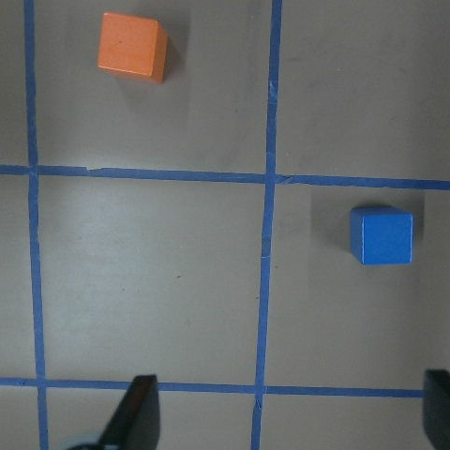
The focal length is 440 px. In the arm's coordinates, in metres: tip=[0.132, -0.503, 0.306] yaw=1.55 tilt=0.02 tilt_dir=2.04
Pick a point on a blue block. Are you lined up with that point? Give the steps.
Blue block: at (382, 229)
Where the gripper would land: (263, 250)
Error right in the picture ~ 0.111 m
Error up in the picture ~ 0.026 m
Picture right, in the arm's axes = (cos(yaw), sin(yaw)) = (cos(1.55), sin(1.55)) = (0.021, 1.000)
Picture up, in the arm's axes = (-sin(yaw), cos(yaw)) = (-1.000, 0.021)
Move = error right * picture right + error up * picture up = 0.111 * (0.021, 1.000) + 0.026 * (-1.000, 0.021) = (-0.024, 0.112) m
New position = tip + move = (0.132, -0.503) + (-0.024, 0.112) = (0.108, -0.391) m
Distance to move = sqrt((-0.024)**2 + 0.112**2) = 0.115 m
Lined up (within 0.02 m)? 0.115 >= 0.02, so no
